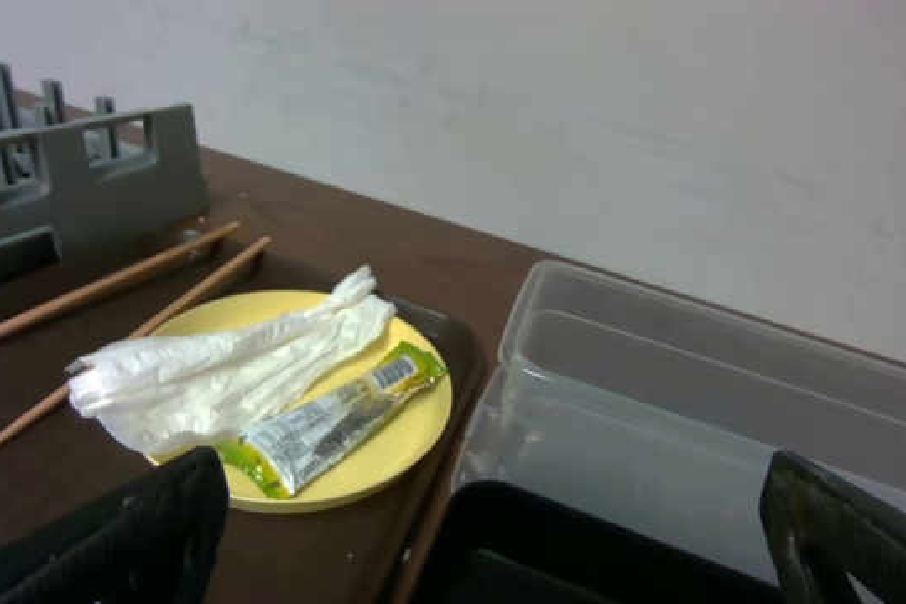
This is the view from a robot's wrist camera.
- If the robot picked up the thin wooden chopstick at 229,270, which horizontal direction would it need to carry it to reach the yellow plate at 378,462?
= right
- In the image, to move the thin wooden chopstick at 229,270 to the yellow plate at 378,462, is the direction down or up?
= down
